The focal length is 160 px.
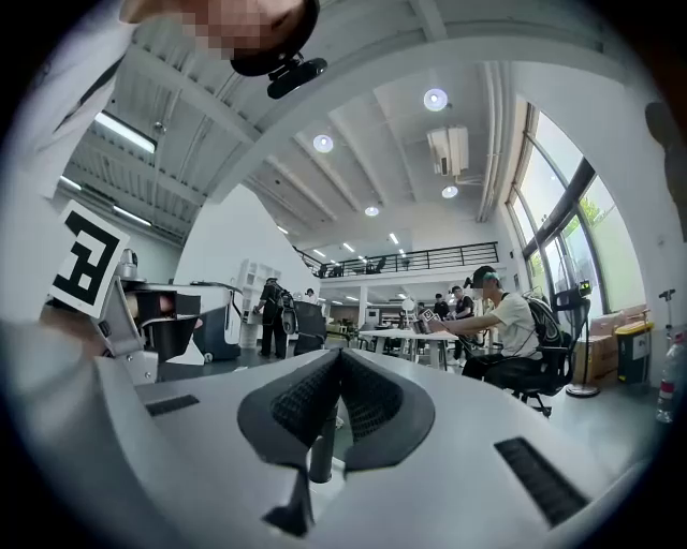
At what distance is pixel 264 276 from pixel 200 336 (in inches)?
87.06

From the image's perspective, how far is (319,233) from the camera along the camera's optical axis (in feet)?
27.689

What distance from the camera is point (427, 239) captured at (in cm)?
572.4

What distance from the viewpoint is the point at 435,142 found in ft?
10.075

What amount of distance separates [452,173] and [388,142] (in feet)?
6.982

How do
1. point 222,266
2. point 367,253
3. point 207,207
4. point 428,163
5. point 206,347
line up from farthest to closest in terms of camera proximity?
point 367,253 > point 428,163 > point 222,266 > point 207,207 > point 206,347

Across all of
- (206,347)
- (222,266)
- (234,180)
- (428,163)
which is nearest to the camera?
(206,347)

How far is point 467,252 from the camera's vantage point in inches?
192.99

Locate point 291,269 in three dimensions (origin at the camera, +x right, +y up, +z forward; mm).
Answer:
(-1504, 45, 4490)

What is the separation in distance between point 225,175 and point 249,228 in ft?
5.777

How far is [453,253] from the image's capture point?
517.3cm

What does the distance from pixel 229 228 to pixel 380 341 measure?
326.9 cm

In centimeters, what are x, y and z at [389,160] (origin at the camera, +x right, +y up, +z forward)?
(149.4, 369.9, 467.6)

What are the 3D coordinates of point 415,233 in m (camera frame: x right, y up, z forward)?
(2.830, 1.504, 6.000)

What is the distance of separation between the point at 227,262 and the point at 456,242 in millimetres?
6818

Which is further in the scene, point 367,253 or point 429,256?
point 367,253

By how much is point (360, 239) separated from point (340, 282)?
212.1cm

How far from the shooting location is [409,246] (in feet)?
23.026

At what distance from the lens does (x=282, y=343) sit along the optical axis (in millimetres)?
2558

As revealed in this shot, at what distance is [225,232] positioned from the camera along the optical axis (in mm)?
2620

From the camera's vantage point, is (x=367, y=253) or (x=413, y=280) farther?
(x=367, y=253)

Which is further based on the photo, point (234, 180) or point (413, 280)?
point (413, 280)

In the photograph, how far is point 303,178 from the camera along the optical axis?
224.44 inches
